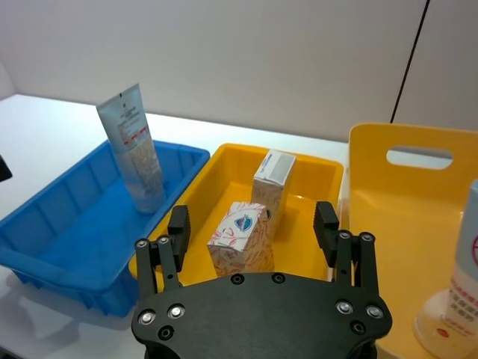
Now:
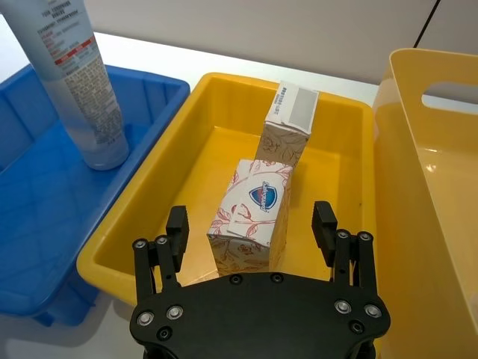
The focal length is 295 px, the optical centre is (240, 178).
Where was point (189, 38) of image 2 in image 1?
[216, 115]
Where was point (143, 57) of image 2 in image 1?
[181, 130]
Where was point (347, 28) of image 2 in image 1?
[334, 105]
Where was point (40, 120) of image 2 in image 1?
[107, 178]
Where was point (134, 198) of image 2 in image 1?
[166, 228]
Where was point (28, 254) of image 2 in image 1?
[94, 269]
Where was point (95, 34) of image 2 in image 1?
[147, 114]
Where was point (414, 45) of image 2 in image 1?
[388, 116]
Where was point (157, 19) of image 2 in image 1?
[192, 103]
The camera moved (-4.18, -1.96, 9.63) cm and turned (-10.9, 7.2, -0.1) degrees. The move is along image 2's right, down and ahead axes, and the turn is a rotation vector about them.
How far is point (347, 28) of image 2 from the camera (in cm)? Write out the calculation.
Match in image 1: (334, 105)
Lens distortion: small
Without the rotation = (334, 105) rotated by (10.9, -7.2, 0.1) degrees = (300, 45)
Shift in x = 300 - 347 = -47 px
Pixels from centre = 300 - 240 = 60 px
Depth = (focal length * move right - pixels from centre * move ahead) / shift = (295 * (-4.18) - 60 * 9.63) / (-47) = (-1233.1 - 577.8) / (-47) = -1810.9 / (-47) = 38.5 cm
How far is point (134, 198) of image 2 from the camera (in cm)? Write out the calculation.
Match in image 1: (166, 228)
Lens distortion: small
Without the rotation = (166, 228) rotated by (10.9, -7.2, 0.1) degrees = (126, 172)
Shift in y = 172 - 198 = -26 px
Pixels from centre = 172 - 178 = -6 px
Depth = (focal length * move down - pixels from centre * move ahead) / shift = (295 * (-1.96) - (-6) * 9.63) / (-26) = (-578.2 - (-57.78)) / (-26) = -520.42 / (-26) = 20.0 cm
